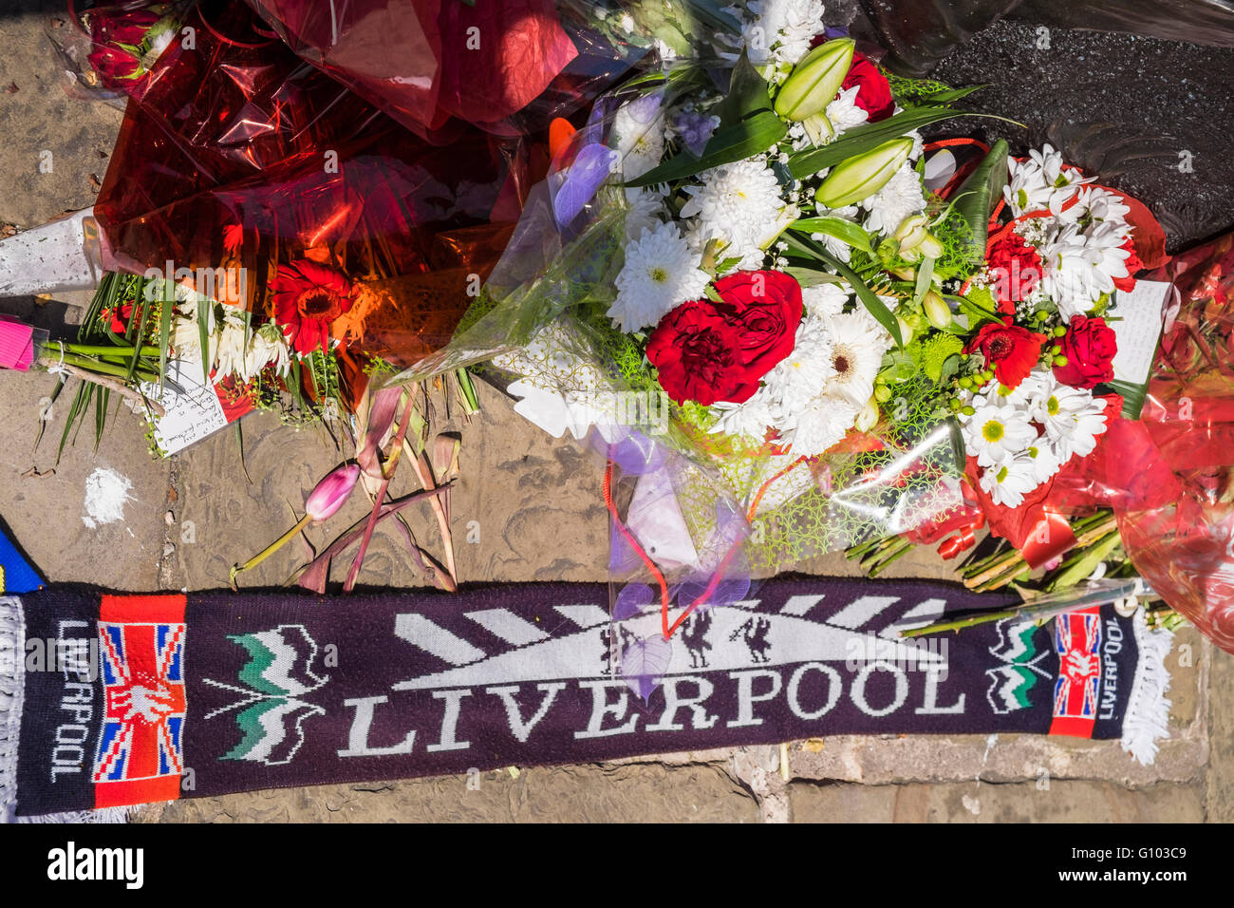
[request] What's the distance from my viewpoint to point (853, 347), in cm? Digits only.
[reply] 74.3
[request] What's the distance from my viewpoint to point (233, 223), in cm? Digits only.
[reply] 78.6
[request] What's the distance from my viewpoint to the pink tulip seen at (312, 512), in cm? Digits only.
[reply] 103.6
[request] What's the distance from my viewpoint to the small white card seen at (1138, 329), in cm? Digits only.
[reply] 87.0
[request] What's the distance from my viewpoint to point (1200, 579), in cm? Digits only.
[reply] 91.3
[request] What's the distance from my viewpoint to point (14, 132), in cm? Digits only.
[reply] 99.8
